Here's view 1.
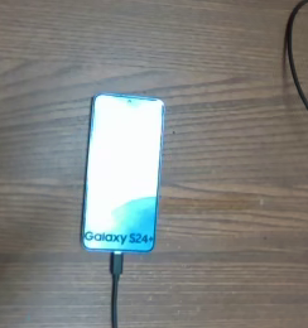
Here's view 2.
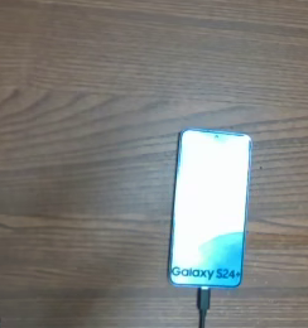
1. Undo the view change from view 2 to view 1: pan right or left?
left
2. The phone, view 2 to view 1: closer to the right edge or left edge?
left edge
